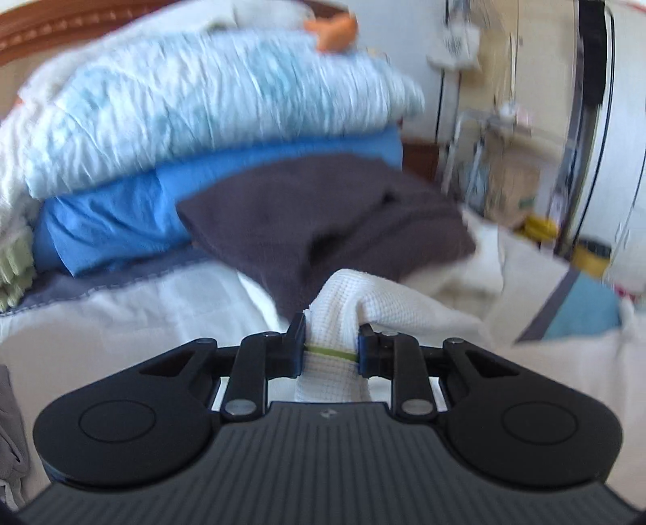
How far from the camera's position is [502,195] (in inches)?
51.23

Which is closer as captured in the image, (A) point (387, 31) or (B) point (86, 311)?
(B) point (86, 311)

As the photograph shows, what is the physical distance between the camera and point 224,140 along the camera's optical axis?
1.275ft

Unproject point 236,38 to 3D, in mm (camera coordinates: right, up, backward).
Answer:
(-160, 375, -416)

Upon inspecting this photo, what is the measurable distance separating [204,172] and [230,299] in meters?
0.188

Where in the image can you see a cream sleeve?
(365, 300)

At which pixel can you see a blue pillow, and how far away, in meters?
[133,217], 0.377 meters

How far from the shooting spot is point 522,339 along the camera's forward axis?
0.317 m

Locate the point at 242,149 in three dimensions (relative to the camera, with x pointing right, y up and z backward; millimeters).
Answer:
(-126, 153, -419)

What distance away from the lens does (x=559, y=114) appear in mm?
1242

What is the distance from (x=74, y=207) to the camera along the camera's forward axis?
0.329 metres

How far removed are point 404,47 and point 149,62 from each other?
4.618ft

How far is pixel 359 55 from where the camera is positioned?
1.622 ft

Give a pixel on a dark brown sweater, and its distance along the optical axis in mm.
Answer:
[323,217], 264 mm

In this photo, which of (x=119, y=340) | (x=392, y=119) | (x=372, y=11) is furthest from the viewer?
(x=372, y=11)

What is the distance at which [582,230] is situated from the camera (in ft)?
4.188

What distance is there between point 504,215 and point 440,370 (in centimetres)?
151.9

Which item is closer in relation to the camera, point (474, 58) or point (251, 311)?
point (251, 311)

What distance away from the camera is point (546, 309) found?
0.373 m

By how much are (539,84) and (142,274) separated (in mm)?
2072

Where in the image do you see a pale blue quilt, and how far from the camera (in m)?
(194, 116), 0.349 m
